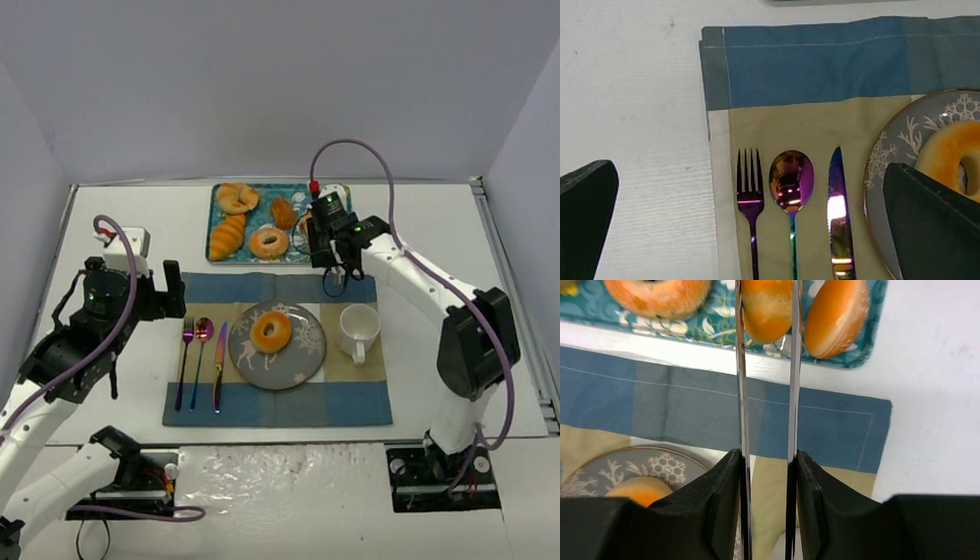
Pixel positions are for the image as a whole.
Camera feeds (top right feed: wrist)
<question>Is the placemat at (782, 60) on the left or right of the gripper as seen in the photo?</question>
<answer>Right.</answer>
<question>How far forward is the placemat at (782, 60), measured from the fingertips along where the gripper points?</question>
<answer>Something like 239 mm.</answer>
